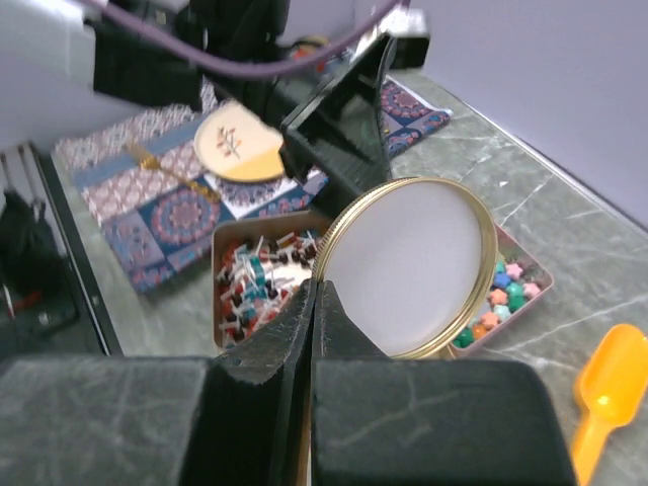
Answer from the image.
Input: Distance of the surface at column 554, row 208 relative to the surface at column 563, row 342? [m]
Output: 0.225 m
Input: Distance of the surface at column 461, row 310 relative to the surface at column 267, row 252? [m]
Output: 0.419 m
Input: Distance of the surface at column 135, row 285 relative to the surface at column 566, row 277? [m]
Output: 0.594 m
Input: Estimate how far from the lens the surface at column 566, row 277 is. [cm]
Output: 55.6 cm
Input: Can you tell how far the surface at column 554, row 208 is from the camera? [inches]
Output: 24.6 in
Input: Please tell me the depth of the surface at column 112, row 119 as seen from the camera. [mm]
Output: 760 mm
